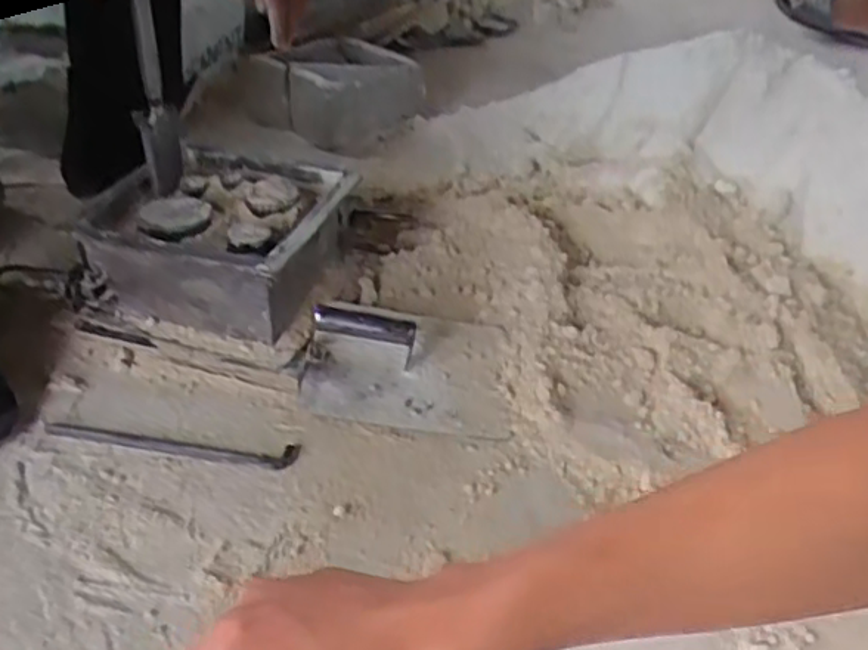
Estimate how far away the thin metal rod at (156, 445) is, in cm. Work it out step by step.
Endpoints: (48, 434), (299, 456)
Physical size ≈ 22.7 cm
Size in the image = sqrt((299 - 48)^2 + (456 - 434)^2) = 252 px
Focal length ≈ 850 px
Distance from the camera = focal length * physical size / size in the image = 850 * 22.7 / 252 = 76.6 cm
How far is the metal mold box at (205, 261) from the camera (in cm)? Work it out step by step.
Endpoints: (83, 215), (326, 265)
Physical size ≈ 25.9 cm
Size in the image = sqrt((326 - 83)^2 + (265 - 215)^2) = 248 px
Distance from the camera = focal length * physical size / size in the image = 850 * 25.9 / 248 = 88.8 cm
